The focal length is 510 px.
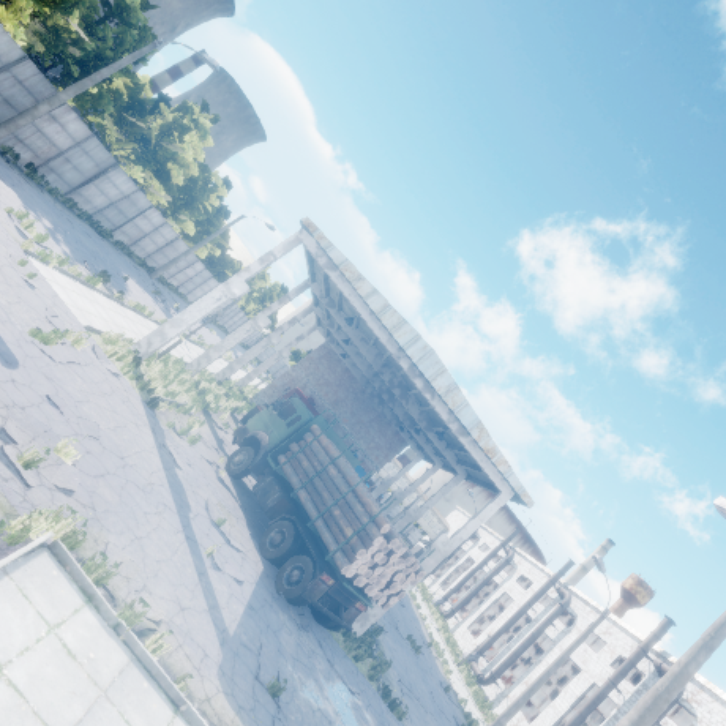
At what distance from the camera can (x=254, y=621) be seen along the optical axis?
12129mm

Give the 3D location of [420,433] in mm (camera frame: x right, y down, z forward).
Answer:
(3902, 4554, 32626)

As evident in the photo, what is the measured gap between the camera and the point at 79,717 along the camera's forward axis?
6.14m

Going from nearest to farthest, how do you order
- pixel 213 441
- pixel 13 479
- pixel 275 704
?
pixel 13 479 → pixel 275 704 → pixel 213 441

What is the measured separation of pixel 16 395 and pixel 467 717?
26514mm

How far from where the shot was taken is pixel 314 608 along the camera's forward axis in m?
15.3

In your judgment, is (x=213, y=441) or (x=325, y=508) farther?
(x=213, y=441)

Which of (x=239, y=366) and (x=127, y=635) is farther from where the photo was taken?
(x=239, y=366)

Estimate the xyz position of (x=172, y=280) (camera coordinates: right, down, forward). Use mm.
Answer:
(-17578, -7844, 49843)

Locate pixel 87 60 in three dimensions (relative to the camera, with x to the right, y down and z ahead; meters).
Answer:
(-13.85, -15.45, 27.36)

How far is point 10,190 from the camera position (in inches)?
850

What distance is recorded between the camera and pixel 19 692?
5.75m

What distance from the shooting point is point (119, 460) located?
39.6 feet

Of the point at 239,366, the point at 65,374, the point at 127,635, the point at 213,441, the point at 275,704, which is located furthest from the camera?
the point at 239,366

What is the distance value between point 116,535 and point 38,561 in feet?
7.27

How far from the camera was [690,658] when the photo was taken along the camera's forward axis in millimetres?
8571

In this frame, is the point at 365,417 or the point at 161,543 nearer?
the point at 161,543

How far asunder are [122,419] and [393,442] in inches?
1101

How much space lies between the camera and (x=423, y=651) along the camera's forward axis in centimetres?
2970

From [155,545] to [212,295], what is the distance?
11151 mm

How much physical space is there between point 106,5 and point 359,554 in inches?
1189

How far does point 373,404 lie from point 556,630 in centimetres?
2352

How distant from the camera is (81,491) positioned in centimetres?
970
